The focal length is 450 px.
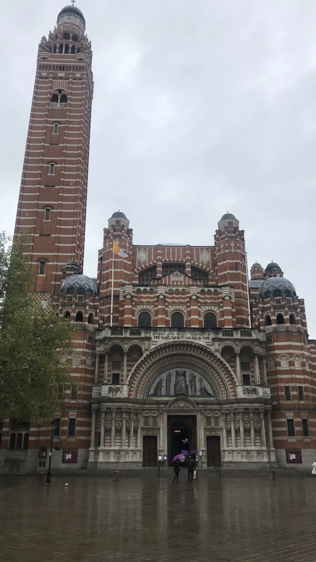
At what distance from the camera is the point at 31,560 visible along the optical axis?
357 inches

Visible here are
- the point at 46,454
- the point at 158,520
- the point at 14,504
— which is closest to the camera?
the point at 158,520

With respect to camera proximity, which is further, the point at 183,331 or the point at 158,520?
the point at 183,331

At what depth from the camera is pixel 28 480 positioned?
1362 inches

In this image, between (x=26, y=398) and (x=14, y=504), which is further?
(x=26, y=398)

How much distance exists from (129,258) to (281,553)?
153 ft

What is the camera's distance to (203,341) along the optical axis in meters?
46.4

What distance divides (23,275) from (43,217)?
29512 mm

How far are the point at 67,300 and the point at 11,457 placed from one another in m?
16.7

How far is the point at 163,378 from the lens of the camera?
152 feet

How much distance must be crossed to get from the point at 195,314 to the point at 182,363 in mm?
5984

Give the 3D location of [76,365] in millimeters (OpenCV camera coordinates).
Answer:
(-8281, 8592, 45844)

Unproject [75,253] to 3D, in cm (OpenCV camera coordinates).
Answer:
(-1035, -338, 5669)

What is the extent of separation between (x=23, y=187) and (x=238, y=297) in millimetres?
31222

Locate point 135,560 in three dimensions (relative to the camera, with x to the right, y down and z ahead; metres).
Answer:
(-0.45, 5.63, 9.14)

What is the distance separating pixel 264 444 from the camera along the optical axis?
42.8 metres

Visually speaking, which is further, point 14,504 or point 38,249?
point 38,249

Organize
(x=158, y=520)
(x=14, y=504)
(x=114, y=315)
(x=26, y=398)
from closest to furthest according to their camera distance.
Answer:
1. (x=158, y=520)
2. (x=14, y=504)
3. (x=26, y=398)
4. (x=114, y=315)

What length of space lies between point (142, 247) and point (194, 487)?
35.9 metres

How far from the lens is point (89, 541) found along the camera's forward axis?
1084cm

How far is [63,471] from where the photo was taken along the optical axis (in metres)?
41.0

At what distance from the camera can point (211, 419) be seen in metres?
45.0

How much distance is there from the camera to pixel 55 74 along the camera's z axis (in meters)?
66.6
